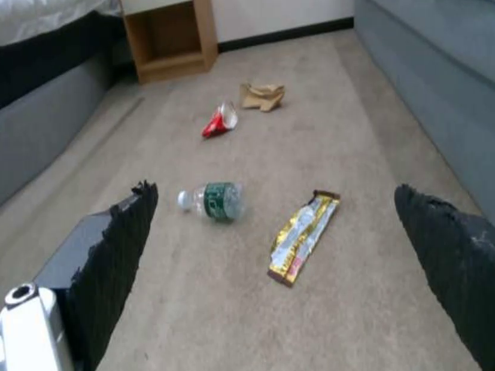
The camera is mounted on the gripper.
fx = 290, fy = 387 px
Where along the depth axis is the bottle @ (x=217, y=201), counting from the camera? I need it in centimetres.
around 61.3 centimetres
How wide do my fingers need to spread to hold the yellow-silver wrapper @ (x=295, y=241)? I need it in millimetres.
around 69 millimetres
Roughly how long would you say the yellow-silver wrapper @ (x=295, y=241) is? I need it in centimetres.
around 20.0 centimetres
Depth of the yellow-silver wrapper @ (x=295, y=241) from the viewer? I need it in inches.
around 21.8 inches
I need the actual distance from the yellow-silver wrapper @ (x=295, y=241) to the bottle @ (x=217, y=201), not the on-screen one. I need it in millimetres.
around 175 millimetres
